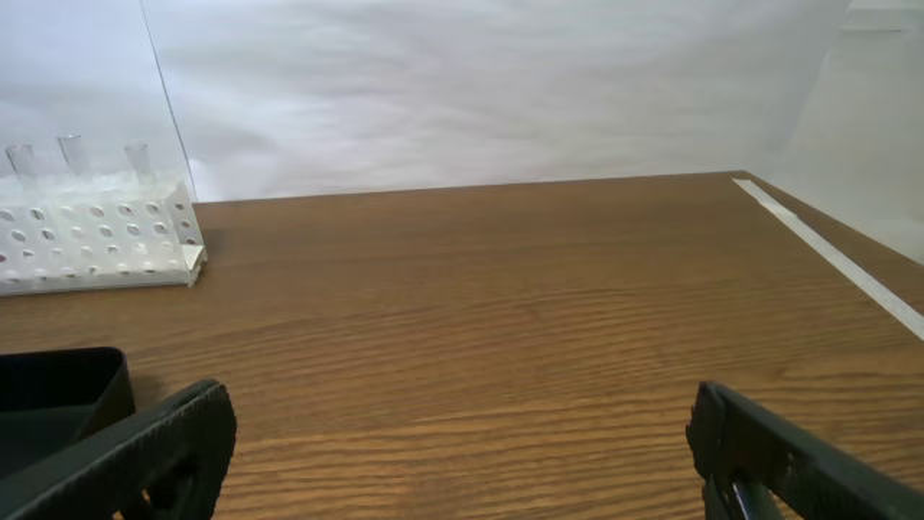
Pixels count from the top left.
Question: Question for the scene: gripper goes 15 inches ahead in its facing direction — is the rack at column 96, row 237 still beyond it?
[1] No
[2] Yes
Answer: 1

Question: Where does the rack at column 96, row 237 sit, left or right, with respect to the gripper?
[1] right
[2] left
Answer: 2

